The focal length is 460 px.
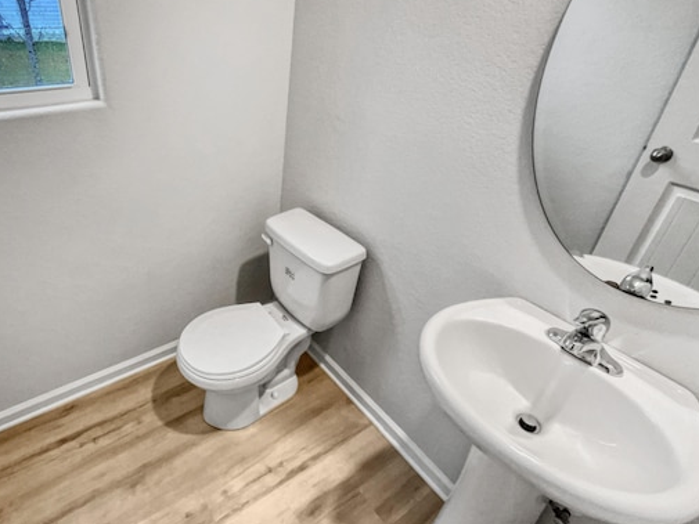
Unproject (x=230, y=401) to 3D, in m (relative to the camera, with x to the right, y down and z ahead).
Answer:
(-0.44, 0.51, 1.61)

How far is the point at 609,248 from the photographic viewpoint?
105 cm

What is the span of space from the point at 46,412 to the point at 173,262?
741mm

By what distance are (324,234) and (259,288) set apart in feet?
1.99

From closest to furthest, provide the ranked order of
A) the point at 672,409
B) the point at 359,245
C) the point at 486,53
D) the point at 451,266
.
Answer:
1. the point at 672,409
2. the point at 486,53
3. the point at 451,266
4. the point at 359,245

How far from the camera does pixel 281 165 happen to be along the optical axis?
188cm

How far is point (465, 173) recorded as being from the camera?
1.25 metres

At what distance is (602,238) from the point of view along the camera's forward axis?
1.06m

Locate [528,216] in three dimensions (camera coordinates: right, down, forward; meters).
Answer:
(0.43, -0.11, 1.16)

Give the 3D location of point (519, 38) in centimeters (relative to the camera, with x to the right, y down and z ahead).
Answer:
(37, -49, 107)

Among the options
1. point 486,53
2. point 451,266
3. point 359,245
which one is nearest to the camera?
point 486,53

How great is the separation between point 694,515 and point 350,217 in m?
1.20

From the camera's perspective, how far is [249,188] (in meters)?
1.83

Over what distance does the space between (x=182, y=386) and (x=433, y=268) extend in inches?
45.0

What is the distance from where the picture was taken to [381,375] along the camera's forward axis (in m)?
1.75

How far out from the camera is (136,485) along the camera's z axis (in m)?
1.44

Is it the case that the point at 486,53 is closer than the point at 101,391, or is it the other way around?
the point at 486,53

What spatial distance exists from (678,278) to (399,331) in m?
0.83

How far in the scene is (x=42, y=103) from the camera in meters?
1.24

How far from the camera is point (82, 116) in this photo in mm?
1297

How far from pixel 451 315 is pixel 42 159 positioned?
1.21 meters

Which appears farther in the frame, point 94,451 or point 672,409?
point 94,451

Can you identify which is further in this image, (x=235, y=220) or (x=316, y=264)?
(x=235, y=220)
